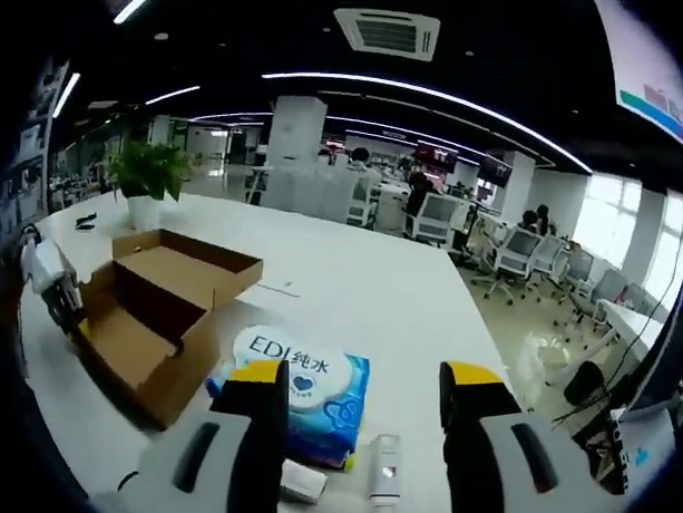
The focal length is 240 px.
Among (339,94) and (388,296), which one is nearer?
(388,296)

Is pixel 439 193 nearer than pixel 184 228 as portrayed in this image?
No

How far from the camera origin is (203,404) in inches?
8.93

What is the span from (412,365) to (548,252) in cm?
325.1

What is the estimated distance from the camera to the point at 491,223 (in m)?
3.049

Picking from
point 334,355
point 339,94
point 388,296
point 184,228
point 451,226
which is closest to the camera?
point 334,355

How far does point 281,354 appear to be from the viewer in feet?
0.643

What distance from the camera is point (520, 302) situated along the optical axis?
7.640 ft

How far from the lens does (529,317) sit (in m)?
2.041

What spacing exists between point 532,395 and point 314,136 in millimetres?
5909

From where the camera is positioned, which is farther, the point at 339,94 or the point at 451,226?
the point at 339,94

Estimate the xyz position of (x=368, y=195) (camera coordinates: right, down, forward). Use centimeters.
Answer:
(31.1, -71.4, 268.3)

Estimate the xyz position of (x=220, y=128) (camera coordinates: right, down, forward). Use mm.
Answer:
(-3259, -3354, 4929)

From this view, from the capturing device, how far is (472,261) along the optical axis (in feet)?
10.111

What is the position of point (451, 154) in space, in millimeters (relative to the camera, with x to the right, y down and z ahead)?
(1540, -1449, 2827)

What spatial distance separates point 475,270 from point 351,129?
4213 mm

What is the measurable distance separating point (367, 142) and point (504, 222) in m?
3.656

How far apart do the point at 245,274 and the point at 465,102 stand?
4.252 meters

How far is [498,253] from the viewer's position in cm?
217.8

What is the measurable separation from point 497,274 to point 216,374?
3219 millimetres

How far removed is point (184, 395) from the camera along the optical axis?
0.213 meters

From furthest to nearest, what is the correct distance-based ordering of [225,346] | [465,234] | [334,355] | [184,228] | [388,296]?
[465,234] → [184,228] → [388,296] → [225,346] → [334,355]

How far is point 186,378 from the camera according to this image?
8.71 inches
